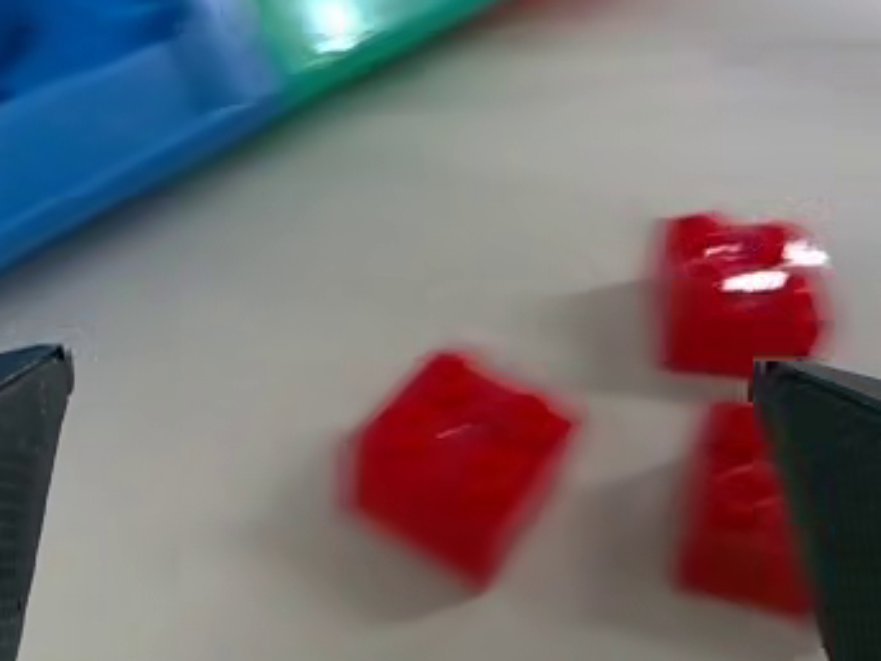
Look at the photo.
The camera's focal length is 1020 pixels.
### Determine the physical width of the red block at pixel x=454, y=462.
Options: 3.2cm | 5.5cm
3.2cm

